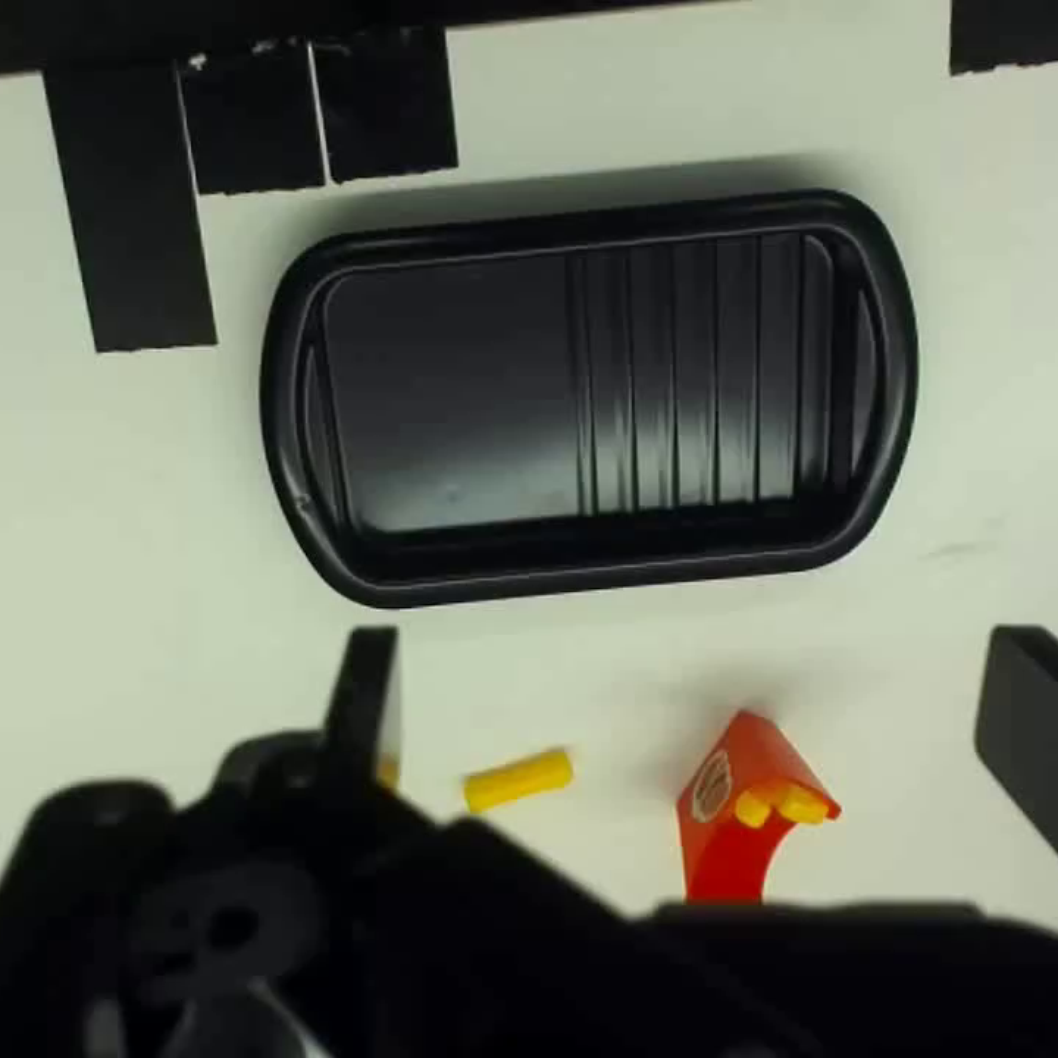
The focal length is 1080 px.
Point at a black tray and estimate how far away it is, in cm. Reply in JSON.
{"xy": [591, 394], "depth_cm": 45.2}
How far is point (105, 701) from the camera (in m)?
0.503
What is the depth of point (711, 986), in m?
0.077
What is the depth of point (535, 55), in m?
0.406
